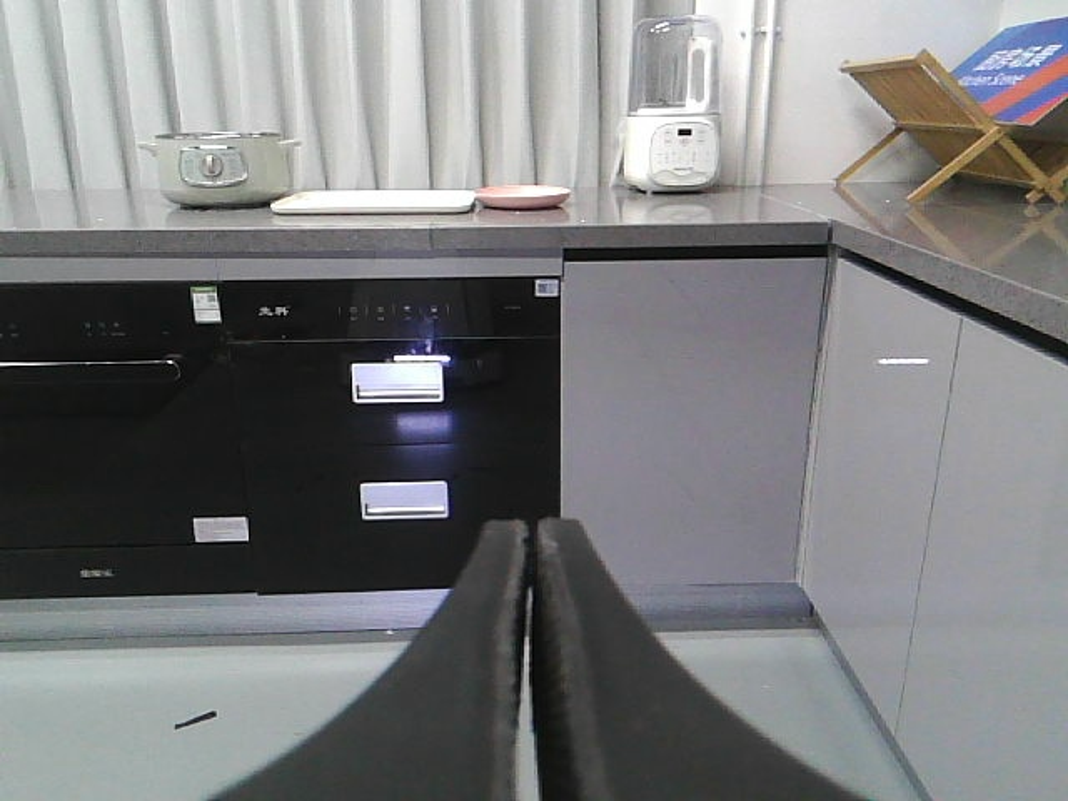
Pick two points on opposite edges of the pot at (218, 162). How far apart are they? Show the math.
Real size ≈ 13.6 cm
Opposite edges: (218, 132), (218, 206)
Size in the image = 206 - 132 = 74 px
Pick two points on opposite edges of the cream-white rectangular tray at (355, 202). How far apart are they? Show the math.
Real size ≈ 38.9 cm
Opposite edges: (272, 202), (473, 202)
Size in the image = 473 - 272 = 201 px
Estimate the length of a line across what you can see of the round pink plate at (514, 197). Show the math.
Real size ≈ 17.5 cm
Opposite edges: (476, 197), (566, 197)
Size in the image = 566 - 476 = 90 px
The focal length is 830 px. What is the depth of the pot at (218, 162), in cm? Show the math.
Depth = focal length * real size / size in the image = 830 * 13.6 / 74 = 152.5 cm
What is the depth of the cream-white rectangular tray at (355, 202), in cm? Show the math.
Depth = focal length * real size / size in the image = 830 * 38.9 / 201 = 160.6 cm
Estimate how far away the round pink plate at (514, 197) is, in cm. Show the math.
Depth = focal length * real size / size in the image = 830 * 17.5 / 90 = 161.4 cm
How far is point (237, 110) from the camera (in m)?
1.934
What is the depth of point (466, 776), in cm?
6.0
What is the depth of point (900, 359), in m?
1.200
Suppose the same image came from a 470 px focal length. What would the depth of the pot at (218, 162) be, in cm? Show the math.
Depth = focal length * real size / size in the image = 470 * 13.6 / 74 = 86.4 cm
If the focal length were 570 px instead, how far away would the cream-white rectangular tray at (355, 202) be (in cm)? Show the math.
Depth = focal length * real size / size in the image = 570 * 38.9 / 201 = 110.3 cm
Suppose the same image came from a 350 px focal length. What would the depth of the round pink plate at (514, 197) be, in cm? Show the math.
Depth = focal length * real size / size in the image = 350 * 17.5 / 90 = 68.1 cm
